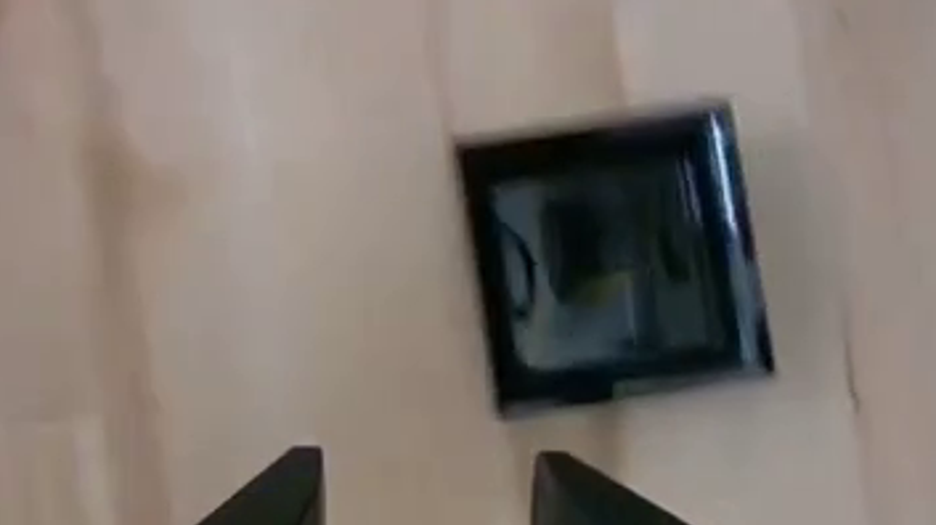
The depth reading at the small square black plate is 201 millimetres.
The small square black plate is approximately 63 millimetres in width.
